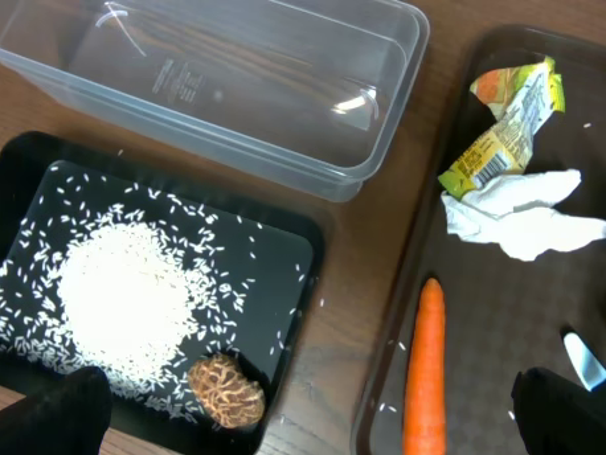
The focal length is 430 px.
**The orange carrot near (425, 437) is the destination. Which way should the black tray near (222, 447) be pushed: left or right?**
Right

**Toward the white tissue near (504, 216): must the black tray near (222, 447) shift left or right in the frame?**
Right

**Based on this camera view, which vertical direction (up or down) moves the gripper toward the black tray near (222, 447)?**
Down

